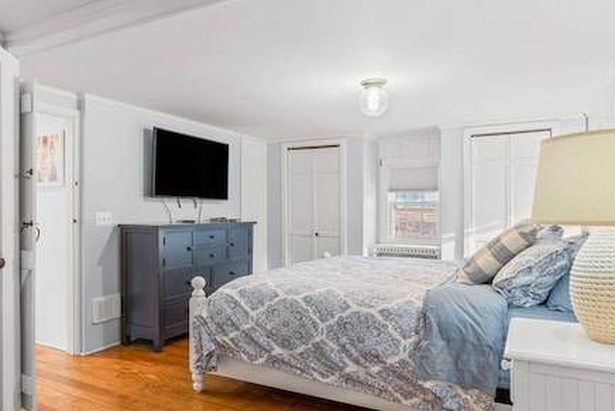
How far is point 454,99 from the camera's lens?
4192 mm

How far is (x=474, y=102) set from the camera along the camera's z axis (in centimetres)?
431

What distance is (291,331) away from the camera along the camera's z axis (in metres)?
2.52

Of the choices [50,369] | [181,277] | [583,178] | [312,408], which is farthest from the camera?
[181,277]

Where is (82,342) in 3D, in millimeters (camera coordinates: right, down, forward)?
(-1904, 1156, 3619)

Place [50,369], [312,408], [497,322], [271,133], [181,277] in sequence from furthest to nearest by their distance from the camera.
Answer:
[271,133] > [181,277] > [50,369] > [312,408] > [497,322]

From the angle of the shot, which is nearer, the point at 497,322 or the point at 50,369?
the point at 497,322

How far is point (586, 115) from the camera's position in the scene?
4717 millimetres

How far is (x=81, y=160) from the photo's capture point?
3728 millimetres

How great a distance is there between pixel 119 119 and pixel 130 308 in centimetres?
174

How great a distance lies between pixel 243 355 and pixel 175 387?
662 mm

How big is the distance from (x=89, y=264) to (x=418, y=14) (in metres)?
3.15

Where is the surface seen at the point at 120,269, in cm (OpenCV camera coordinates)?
(-173, 59, 401)

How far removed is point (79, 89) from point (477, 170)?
4.10 m

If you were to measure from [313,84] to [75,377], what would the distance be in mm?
2851

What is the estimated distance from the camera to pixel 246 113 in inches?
183

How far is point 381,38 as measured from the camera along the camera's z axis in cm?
275

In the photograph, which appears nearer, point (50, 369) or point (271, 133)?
point (50, 369)

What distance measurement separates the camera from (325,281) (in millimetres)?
2791

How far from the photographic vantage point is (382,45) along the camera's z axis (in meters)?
2.86

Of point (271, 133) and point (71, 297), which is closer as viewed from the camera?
point (71, 297)

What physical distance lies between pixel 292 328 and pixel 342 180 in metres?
3.57

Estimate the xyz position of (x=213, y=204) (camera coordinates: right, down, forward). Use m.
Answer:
(-1.11, -0.01, 5.23)
